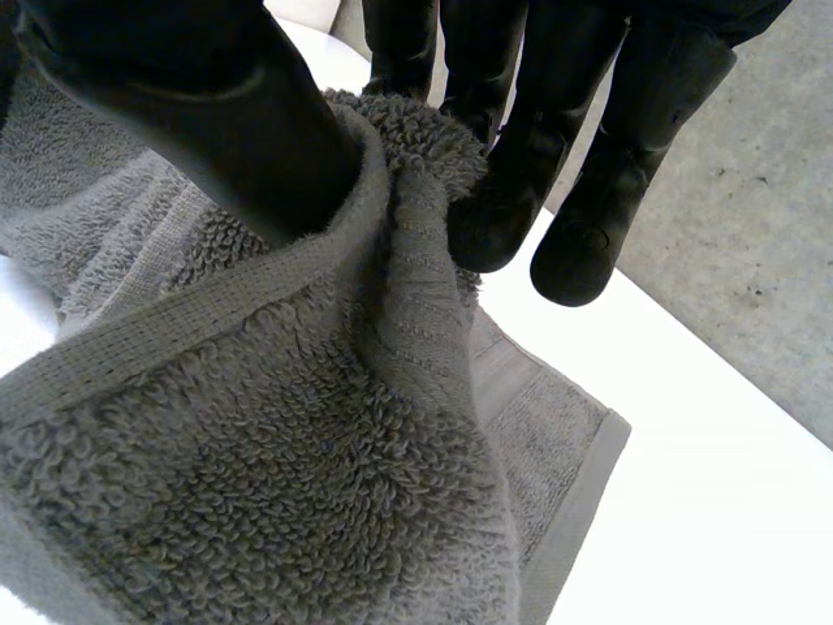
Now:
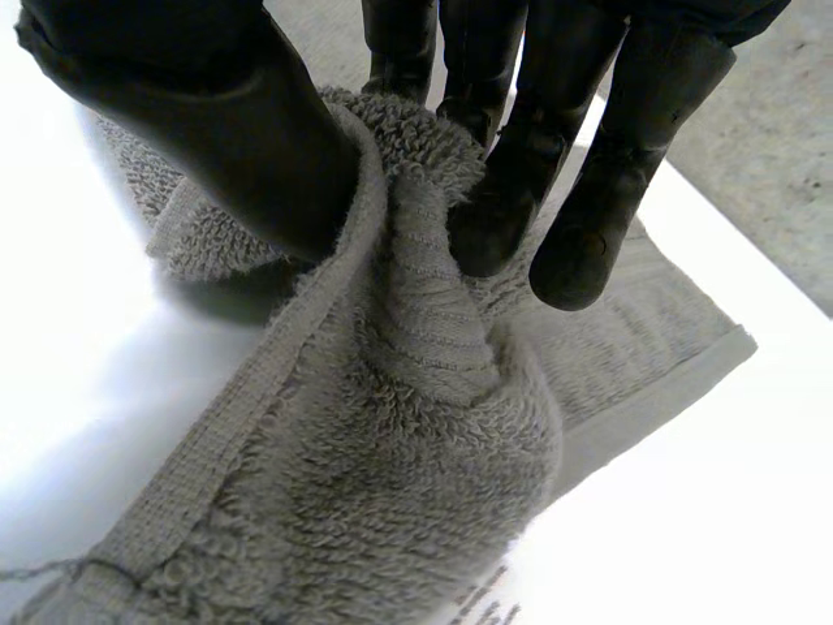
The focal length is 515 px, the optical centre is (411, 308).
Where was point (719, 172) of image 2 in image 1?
[669, 281]
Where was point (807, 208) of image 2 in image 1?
[754, 314]
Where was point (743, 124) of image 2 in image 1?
[684, 238]
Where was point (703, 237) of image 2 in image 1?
[660, 348]
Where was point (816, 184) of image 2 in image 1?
[758, 291]
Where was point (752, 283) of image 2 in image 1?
[713, 390]
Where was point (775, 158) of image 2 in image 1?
[717, 268]
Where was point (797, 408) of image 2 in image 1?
[767, 526]
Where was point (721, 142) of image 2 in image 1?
[667, 254]
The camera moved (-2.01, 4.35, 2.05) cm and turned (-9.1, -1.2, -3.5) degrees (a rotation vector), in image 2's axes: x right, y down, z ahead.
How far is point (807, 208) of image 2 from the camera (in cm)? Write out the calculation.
In image 1: (754, 314)
Lens distortion: small
With the camera's turn undone = (754, 314) rotated by (9.1, 1.2, 3.5) degrees = (774, 253)
Shift in y = 253 - 208 = 45 px
Pixels from centre = 253 - 308 = -55 px
Depth = (focal length * move down - pixels from centre * move ahead) / shift = (515 * 4.35 - (-55) * 2.05) / 45 = (2240.25 - (-112.75)) / 45 = 2353 / 45 = 52.3 cm
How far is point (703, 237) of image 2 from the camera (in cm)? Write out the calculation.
In image 1: (660, 348)
Lens distortion: small
With the camera's turn undone = (660, 348) rotated by (9.1, 1.2, 3.5) degrees = (672, 282)
Shift in y = 282 - 237 = 45 px
Pixels from centre = 282 - 308 = -26 px
Depth = (focal length * move down - pixels from centre * move ahead) / shift = (515 * 4.35 - (-26) * 2.05) / 45 = (2240.25 - (-53.3)) / 45 = 2293.55 / 45 = 51.0 cm
